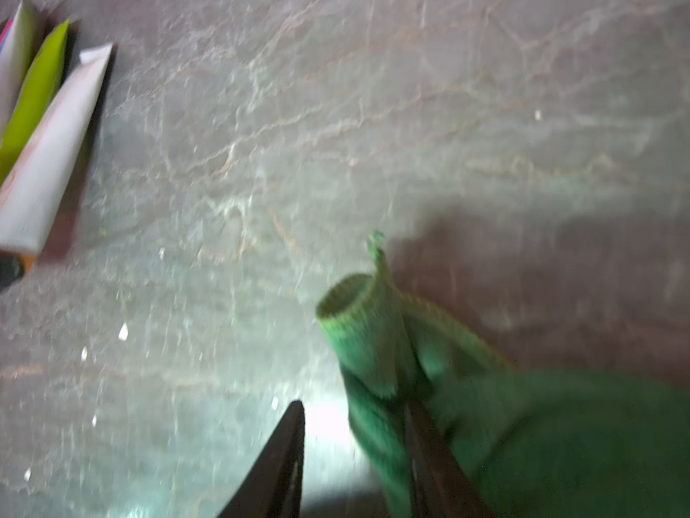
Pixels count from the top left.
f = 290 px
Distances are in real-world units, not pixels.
> How far off is the point at [655, 32] from the point at [19, 30]? No need to be exact.
42 centimeters
> I need to know which of the point at [655, 32] and the point at [234, 170] is farther from the camera.
the point at [234, 170]
> Please determine how far apart the point at [612, 92] and the point at [234, 170] are. No need to be exact.
17 centimeters
> how far is the point at [70, 274] from the point at [119, 292] in real life
No need to be exact.
7 centimeters
> I need to know which is nearer the camera, the point at [492, 56] or the point at [70, 274].
the point at [492, 56]
> Which is the more faraway one, the point at [119, 292] or the point at [612, 92]?
the point at [119, 292]
> Camera distance of the point at [19, 30]? No need to be exact.
25 centimeters
